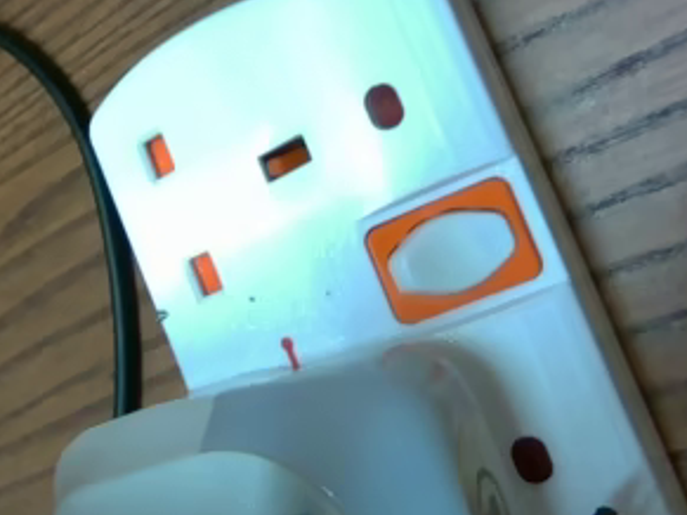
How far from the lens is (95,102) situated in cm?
16.7

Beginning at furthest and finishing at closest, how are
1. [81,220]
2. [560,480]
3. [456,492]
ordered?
[81,220] → [560,480] → [456,492]

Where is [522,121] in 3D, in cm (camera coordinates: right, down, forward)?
(2.8, -2.2, 13.4)

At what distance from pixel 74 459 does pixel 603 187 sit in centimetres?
9.3

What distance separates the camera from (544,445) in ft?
0.37

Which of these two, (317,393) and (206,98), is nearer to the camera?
(317,393)

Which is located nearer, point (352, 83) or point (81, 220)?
point (352, 83)

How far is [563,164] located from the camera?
13.3 cm

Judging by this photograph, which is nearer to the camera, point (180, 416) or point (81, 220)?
point (180, 416)

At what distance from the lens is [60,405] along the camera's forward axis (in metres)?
0.18

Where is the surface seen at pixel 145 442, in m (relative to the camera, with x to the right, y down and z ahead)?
(-0.028, 0.026, 0.103)

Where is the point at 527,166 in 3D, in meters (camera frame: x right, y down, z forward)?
(0.026, -0.013, 0.121)

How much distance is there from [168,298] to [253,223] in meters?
0.02

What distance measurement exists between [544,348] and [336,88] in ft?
0.16

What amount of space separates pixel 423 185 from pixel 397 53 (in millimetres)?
20

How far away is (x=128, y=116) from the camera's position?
13.3cm

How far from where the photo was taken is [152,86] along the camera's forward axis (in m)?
0.13

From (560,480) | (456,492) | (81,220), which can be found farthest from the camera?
(81,220)

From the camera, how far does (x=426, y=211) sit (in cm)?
11.7

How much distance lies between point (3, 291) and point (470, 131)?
128 mm

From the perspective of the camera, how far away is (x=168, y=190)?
132mm

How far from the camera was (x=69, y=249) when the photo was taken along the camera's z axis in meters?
0.17

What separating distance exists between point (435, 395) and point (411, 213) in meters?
0.03
